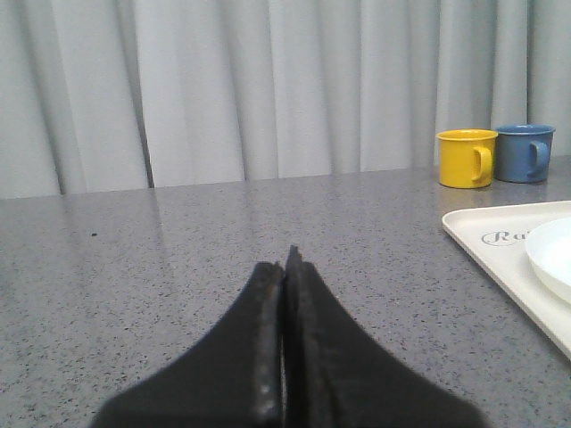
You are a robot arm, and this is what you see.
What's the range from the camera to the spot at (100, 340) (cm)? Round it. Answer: 31 cm
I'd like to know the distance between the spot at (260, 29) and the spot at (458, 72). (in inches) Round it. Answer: 12 in
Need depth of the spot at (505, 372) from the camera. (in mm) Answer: 245 mm
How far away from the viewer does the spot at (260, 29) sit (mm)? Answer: 669 mm
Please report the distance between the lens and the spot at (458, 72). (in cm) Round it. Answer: 67 cm
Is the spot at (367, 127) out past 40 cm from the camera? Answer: yep
